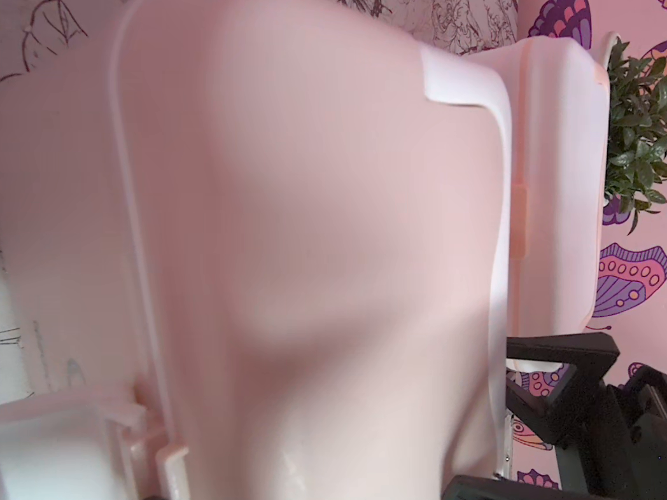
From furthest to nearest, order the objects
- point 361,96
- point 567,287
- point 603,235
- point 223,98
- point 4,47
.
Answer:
point 603,235, point 567,287, point 4,47, point 361,96, point 223,98

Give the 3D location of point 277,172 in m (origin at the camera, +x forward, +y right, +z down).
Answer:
(0.087, -0.010, -0.014)

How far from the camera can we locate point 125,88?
0.087 meters

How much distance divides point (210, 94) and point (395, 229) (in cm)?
5.4

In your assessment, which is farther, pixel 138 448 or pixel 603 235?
pixel 603 235

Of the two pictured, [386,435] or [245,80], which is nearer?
[245,80]

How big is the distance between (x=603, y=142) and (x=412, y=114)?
1.002 feet

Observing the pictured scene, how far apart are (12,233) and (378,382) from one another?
137 millimetres

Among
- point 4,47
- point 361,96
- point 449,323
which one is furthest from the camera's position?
point 4,47

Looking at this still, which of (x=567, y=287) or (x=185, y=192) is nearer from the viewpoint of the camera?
(x=185, y=192)

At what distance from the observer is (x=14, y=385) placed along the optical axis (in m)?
0.191

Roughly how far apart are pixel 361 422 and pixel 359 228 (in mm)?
48

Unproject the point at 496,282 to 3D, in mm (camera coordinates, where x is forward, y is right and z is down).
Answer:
(169, 68, 13)

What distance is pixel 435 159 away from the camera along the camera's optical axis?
0.125 m

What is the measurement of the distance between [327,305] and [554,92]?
9.20 inches

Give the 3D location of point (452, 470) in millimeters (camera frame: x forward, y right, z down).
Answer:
(154, 46, 79)

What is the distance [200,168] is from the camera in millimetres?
82

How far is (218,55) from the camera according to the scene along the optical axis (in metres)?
0.080

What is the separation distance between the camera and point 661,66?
402mm

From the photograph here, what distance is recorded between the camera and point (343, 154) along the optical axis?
3.86 inches

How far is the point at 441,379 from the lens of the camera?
0.459 feet

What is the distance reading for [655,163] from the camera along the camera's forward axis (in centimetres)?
39.6

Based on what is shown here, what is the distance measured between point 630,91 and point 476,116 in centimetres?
37.1
